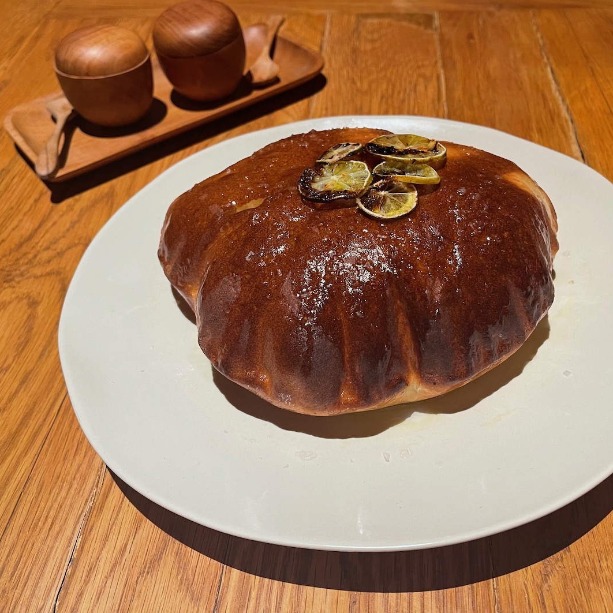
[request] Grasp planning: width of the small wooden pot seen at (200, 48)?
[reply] 6.3 cm
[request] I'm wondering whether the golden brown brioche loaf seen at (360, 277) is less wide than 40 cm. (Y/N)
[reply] Y.
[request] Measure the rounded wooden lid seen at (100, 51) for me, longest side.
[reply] Best guess, 6.3 cm.
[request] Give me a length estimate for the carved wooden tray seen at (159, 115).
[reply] Roughly 23.0 cm at its longest.
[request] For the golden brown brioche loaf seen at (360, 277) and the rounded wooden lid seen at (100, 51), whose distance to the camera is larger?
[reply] The rounded wooden lid lies farther out.
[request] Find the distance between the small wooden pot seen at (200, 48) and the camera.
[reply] It's 53.3 cm away.
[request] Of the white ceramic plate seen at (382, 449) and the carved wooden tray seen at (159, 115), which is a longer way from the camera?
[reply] The carved wooden tray is further away.
